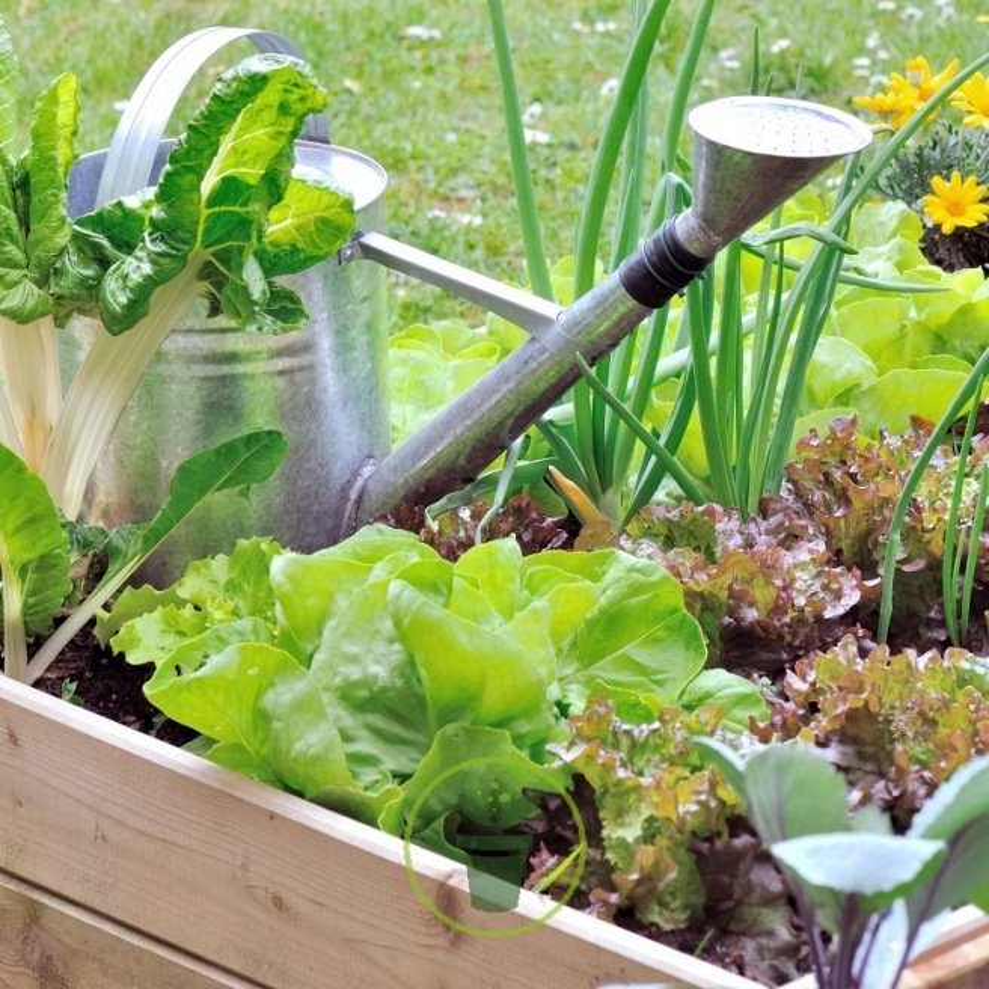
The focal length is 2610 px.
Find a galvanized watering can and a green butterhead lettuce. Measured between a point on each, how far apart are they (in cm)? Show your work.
Galvanized watering can: pixel (353, 329), depth ≈ 160.2 cm
Green butterhead lettuce: pixel (407, 653), depth ≈ 135.8 cm
Offset in the image plane ≈ 18.9 cm
Depth offset = 160.2 - 135.8 = 24.4 cm
Total distance = sqrt(offset in the image plane^2 + depth offset^2) = sqrt(18.9^2 + 24.4^2) = 30.9 cm
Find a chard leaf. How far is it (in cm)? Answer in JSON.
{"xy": [223, 199], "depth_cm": 142.1}
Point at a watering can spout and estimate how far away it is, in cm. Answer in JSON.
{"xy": [599, 318], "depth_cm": 149.9}
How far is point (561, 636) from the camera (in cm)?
142.3
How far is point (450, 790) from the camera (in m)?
1.357
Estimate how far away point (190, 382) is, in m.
1.541
